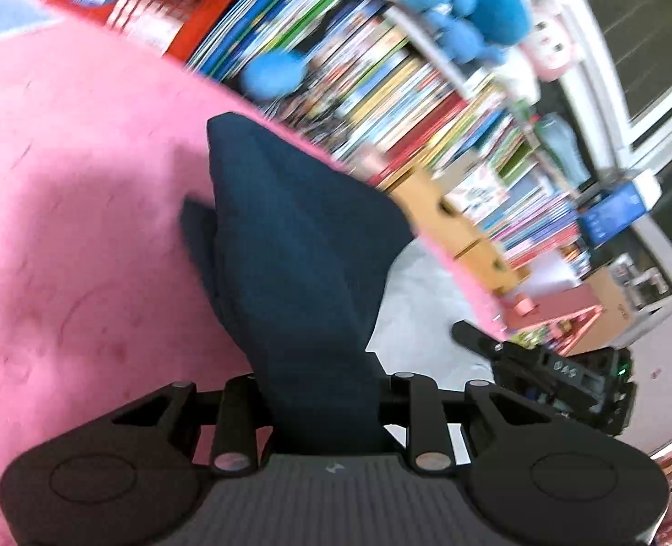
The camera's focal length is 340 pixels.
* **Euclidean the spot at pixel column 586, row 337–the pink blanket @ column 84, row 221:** 39 in
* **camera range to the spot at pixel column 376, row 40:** 16 in
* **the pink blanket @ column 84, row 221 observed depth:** 6 in
